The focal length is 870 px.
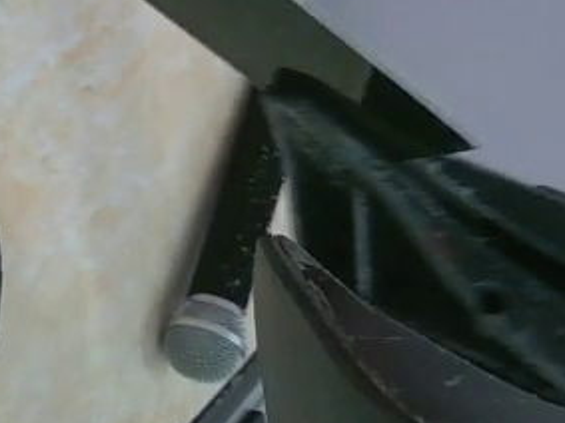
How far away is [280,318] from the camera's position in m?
0.120

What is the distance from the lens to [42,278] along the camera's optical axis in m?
0.426

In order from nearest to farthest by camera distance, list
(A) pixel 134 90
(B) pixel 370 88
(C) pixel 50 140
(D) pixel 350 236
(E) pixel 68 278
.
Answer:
(B) pixel 370 88
(D) pixel 350 236
(C) pixel 50 140
(E) pixel 68 278
(A) pixel 134 90

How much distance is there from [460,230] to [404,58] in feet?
1.747

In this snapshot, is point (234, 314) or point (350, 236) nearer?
point (350, 236)

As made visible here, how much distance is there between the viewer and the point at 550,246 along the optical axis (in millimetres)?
255

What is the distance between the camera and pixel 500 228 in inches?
9.96

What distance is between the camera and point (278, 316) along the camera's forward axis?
4.72 inches

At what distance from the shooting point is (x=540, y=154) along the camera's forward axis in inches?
29.50

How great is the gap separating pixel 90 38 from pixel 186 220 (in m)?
0.158

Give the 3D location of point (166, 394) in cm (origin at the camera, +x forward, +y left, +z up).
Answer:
(56.0, 7.6, -11.7)

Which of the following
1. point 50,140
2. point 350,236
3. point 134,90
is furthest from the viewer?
point 134,90

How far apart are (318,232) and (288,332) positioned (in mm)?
163

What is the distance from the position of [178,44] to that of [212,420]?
0.864 ft

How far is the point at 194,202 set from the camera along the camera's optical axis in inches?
22.30

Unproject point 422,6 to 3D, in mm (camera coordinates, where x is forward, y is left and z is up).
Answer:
(738, -113, 171)

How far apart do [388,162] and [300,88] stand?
1.23 inches

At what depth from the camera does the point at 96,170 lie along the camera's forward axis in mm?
459

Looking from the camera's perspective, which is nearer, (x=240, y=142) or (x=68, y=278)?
(x=68, y=278)

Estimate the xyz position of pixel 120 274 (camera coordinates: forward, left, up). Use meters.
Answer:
(0.493, 0.094, -0.036)

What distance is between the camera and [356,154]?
238 millimetres

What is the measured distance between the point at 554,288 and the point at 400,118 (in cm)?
6.3
